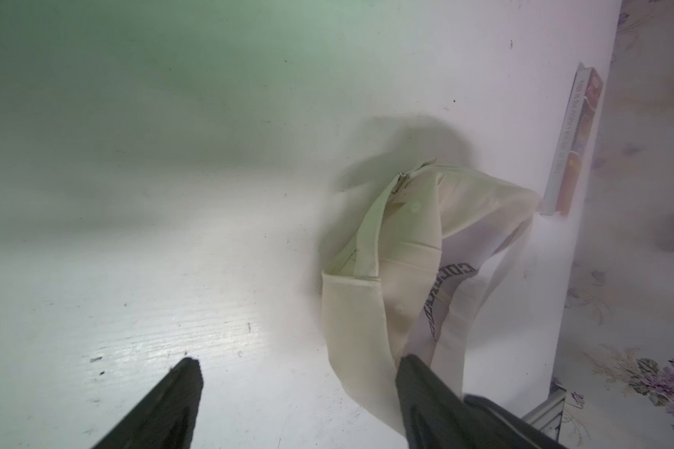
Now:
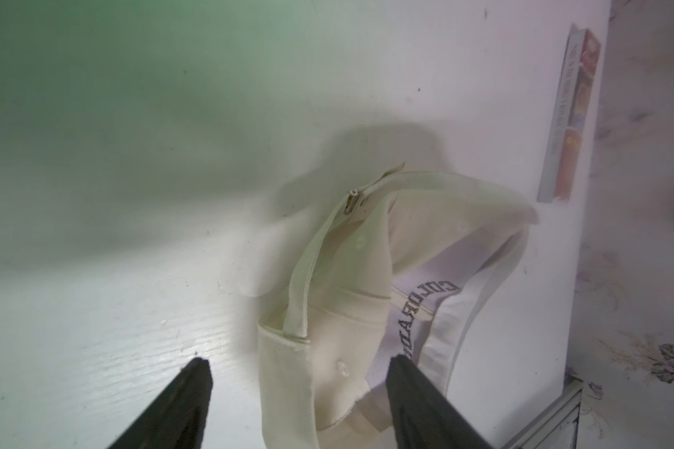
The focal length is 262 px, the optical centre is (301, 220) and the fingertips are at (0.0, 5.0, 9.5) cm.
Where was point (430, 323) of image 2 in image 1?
[448, 303]
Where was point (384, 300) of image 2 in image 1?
[437, 251]
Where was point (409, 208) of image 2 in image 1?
[452, 184]
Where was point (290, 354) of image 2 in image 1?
[362, 291]
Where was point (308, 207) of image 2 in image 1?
[362, 185]
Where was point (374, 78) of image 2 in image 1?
[421, 86]
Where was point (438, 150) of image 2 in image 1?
[465, 155]
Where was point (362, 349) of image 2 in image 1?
[419, 290]
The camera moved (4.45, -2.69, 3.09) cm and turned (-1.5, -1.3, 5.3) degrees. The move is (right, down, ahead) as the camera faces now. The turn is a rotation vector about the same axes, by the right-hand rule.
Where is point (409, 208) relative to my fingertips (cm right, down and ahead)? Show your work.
In image 1: (452, 184)
Lens distortion: small
Without the rotation = (452, 184) rotated by (1.5, 1.3, -5.3) degrees = (456, 162)
Parallax in x = 456 - 409 = 47 px
Pixels from centre = 456 - 301 = 155 px
Depth = (focal length * move right - pixels from centre * move ahead) / parallax = (262 * 4.45 - 155 * 3.09) / 47 = (1165.9 - 478.95) / 47 = 686.95 / 47 = 14.6 cm
Right of the camera = (x - centre x) * depth / focal length = (409 - 301) * 14.6 / 262 = 6.0 cm
Down from the camera = (y - centre y) * depth / focal length = (208 - 220) * 14.6 / 262 = -0.7 cm
Offset = (right, down, depth) - fingertips = (6.0, -0.7, 14.6) - (0.0, 5.0, 9.5) = (6.0, -5.7, 5.1) cm
Would the fingertips close on that exact spot? no
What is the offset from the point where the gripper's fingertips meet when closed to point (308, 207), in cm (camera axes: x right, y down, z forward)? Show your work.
In image 1: (362, 185)
Lens distortion: small
Without the rotation = (362, 185) rotated by (1.5, 1.3, -5.3) degrees = (365, 172)
Parallax in x = 365 - 308 = 57 px
Pixels from centre = 365 - 301 = 64 px
Depth = (focal length * move right - pixels from centre * move ahead) / parallax = (262 * 4.45 - 64 * 3.09) / 57 = (1165.9 - 197.76) / 57 = 968.14 / 57 = 17.0 cm
Right of the camera = (x - centre x) * depth / focal length = (308 - 301) * 17.0 / 262 = 0.5 cm
Down from the camera = (y - centre y) * depth / focal length = (207 - 220) * 17.0 / 262 = -0.8 cm
Offset = (right, down, depth) - fingertips = (0.5, -0.8, 17.0) - (0.0, 5.0, 9.5) = (0.5, -5.8, 7.5) cm
Would the fingertips close on that exact spot? no
